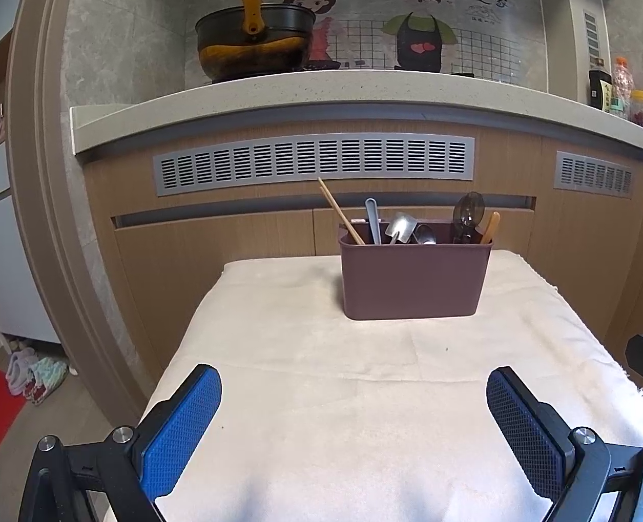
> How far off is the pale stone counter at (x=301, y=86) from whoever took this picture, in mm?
431 millimeters
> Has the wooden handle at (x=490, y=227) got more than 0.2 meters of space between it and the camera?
yes
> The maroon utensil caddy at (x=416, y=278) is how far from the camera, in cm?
35.0 centimeters
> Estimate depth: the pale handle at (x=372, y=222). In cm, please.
39.6 centimeters
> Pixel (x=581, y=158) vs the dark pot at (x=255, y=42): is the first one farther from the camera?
no
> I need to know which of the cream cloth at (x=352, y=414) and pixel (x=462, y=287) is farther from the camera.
pixel (x=462, y=287)
